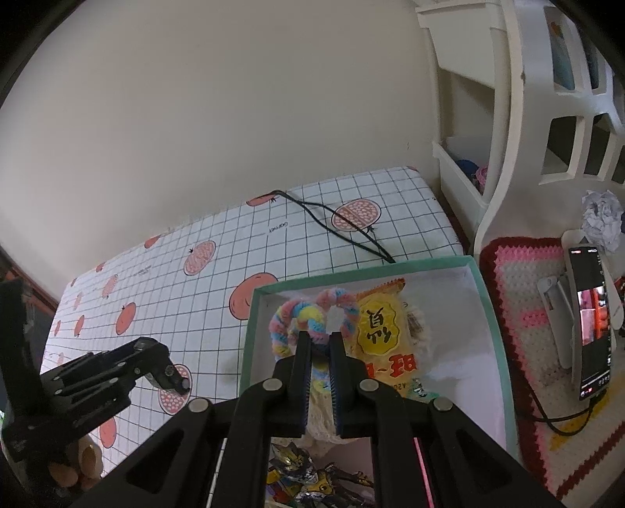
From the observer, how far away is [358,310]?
0.439 feet

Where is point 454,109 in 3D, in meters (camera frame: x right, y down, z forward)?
(0.265, -0.319, 0.324)

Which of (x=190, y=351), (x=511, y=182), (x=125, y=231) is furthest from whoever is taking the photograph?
(x=125, y=231)

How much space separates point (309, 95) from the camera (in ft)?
1.036

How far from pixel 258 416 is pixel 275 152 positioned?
0.434 metres

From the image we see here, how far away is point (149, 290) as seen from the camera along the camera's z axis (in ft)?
1.187

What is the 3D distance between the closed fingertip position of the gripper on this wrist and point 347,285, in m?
0.120

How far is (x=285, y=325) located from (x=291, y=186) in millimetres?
383

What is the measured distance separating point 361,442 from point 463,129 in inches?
21.33

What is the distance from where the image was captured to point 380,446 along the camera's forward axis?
0.165ft

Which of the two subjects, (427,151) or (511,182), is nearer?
(511,182)

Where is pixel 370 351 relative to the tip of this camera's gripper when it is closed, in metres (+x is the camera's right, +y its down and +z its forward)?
(0.032, 0.010, 0.009)

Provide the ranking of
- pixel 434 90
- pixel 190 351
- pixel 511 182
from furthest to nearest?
pixel 434 90 → pixel 190 351 → pixel 511 182

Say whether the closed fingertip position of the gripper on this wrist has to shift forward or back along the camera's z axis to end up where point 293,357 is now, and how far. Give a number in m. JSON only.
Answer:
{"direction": "back", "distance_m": 0.028}

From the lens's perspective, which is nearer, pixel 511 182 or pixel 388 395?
pixel 388 395

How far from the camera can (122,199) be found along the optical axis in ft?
1.351

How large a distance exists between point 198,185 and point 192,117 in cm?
14.7

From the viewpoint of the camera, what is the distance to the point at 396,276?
0.231m

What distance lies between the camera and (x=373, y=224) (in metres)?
0.304

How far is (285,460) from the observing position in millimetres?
126

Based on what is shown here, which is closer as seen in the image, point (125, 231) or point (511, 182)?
point (511, 182)

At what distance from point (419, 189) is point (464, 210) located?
101 millimetres

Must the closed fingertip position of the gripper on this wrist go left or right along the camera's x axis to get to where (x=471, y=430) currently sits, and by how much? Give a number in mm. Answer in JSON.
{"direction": "right", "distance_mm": 46}

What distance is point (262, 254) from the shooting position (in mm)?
327

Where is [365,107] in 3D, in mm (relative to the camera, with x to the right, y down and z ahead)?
(83, -287, 333)

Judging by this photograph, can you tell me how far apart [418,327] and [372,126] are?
364mm

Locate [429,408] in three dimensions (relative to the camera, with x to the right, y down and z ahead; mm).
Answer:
(38, 44, 65)
